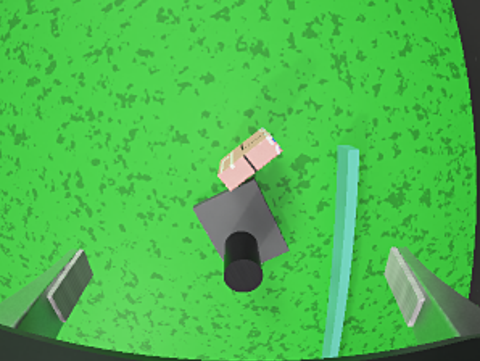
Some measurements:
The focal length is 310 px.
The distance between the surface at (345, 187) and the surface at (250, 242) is 85 mm.
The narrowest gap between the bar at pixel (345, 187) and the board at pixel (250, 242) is 42 mm.
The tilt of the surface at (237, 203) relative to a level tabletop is 0°.
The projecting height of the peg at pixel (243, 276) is 48 mm.
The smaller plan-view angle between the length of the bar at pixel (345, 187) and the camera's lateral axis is 87°.
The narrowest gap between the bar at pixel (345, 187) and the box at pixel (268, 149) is 54 mm.
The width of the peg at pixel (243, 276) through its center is 28 mm.
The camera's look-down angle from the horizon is 75°.
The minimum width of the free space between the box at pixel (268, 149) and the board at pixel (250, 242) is 11 mm.
